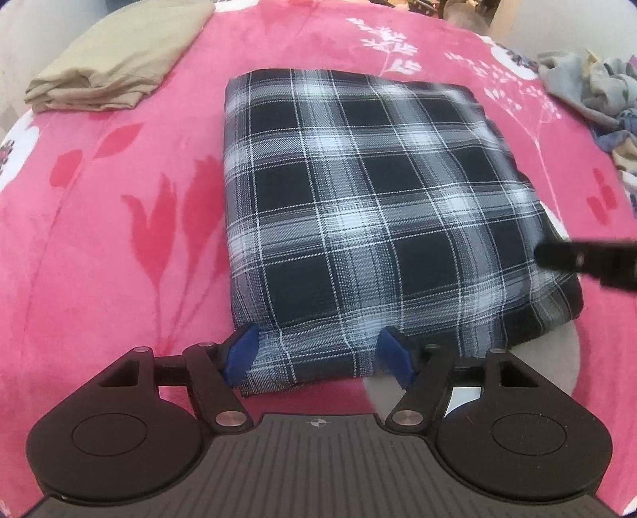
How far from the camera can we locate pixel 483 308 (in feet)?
0.471

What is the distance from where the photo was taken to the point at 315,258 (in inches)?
5.53

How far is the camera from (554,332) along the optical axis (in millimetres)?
167

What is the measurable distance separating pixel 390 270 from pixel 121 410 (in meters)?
0.123

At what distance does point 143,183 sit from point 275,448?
20.8 centimetres

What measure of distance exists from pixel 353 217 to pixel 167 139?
17.6cm

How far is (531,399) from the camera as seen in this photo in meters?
0.057

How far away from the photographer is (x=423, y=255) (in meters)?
0.142

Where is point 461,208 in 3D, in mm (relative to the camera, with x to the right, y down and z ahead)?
(80, -31, 154)

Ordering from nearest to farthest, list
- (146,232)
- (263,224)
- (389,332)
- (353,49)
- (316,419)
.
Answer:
(316,419)
(389,332)
(263,224)
(146,232)
(353,49)

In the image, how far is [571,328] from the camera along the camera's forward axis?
0.169m

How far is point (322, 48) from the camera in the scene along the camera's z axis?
11.13 inches

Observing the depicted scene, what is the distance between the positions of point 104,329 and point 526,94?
0.540 meters

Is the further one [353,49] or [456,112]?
[353,49]

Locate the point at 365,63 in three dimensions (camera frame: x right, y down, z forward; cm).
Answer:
(5.0, -22.0, 27.3)

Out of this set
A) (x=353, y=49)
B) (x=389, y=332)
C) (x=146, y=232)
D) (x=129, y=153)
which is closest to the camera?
(x=389, y=332)

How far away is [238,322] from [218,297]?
0.023 m

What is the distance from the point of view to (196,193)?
18.8cm

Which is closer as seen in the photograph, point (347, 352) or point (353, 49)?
point (347, 352)

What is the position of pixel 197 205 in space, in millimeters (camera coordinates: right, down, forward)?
(-81, -39, 184)

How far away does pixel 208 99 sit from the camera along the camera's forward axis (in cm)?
23.3

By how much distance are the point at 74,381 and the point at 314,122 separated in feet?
0.727
